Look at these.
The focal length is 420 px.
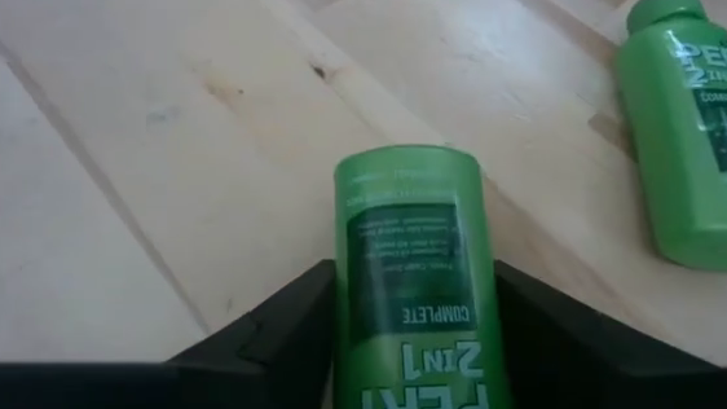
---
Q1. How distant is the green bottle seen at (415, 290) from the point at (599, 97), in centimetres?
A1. 10.5

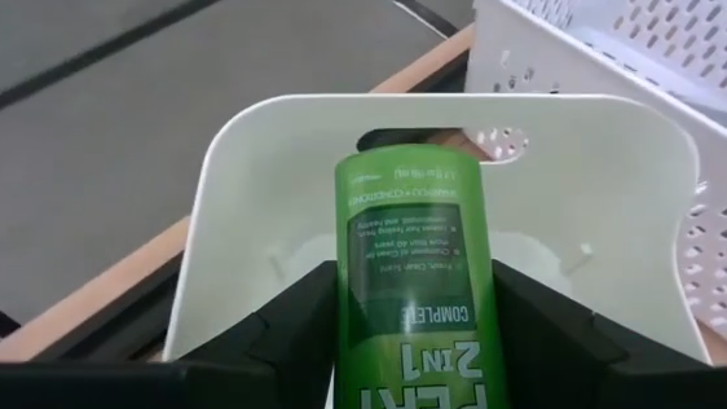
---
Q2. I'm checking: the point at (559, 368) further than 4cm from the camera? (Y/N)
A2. Y

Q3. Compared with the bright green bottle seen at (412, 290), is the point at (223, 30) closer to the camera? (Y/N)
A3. N

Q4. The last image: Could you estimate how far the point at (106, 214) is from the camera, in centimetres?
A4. 111.5

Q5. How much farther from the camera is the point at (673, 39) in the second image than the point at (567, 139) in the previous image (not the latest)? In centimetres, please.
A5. 9.4

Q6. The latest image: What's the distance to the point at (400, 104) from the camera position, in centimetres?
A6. 12.2

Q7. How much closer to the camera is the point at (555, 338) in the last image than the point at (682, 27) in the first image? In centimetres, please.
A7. 5.7

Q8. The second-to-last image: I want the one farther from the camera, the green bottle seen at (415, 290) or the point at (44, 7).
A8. point at (44, 7)

